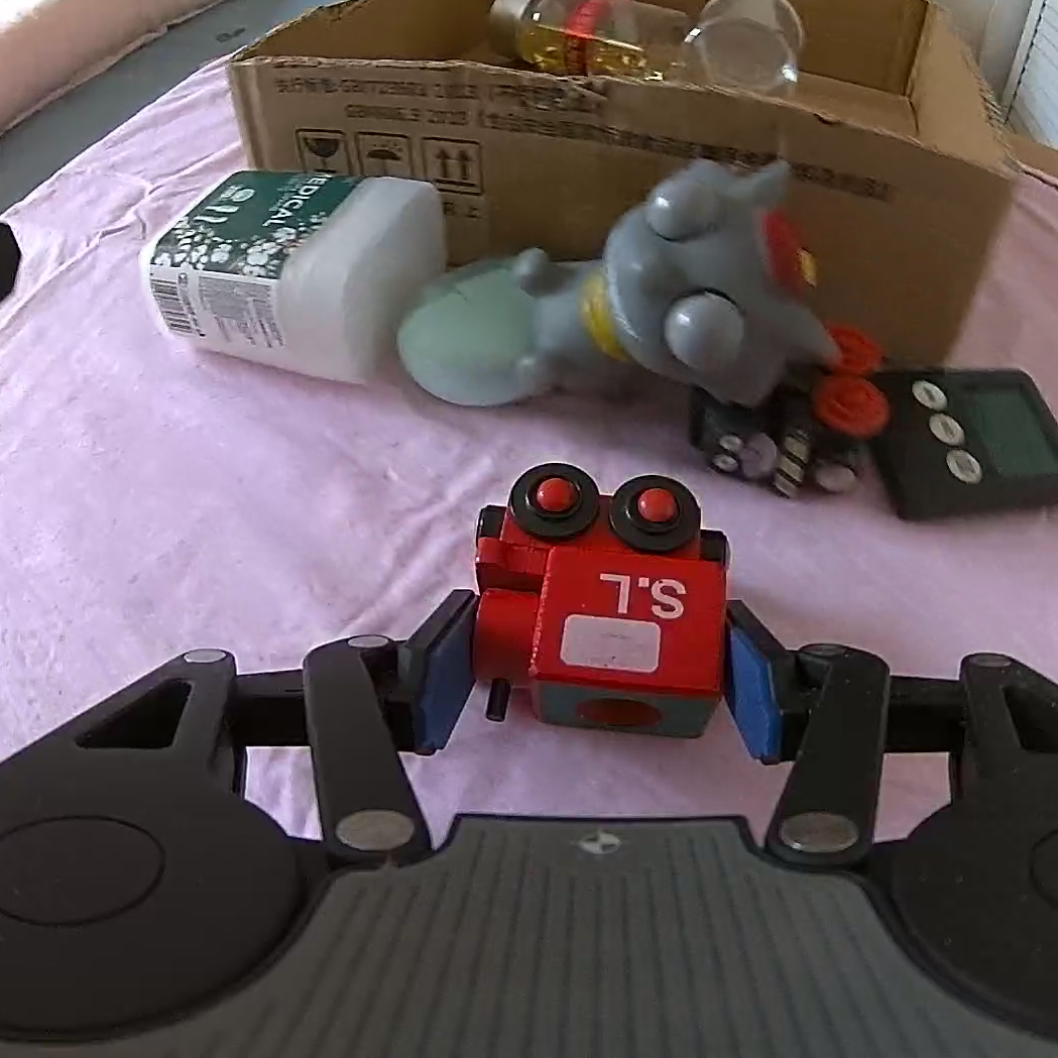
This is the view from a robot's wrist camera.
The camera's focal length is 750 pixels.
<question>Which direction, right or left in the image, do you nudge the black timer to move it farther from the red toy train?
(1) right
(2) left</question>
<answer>1</answer>
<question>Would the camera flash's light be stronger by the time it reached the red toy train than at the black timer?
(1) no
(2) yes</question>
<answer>2</answer>
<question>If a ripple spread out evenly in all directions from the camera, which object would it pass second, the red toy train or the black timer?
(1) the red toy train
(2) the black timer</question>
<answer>2</answer>
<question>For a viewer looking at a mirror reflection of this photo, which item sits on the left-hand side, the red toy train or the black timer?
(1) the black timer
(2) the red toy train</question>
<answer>1</answer>
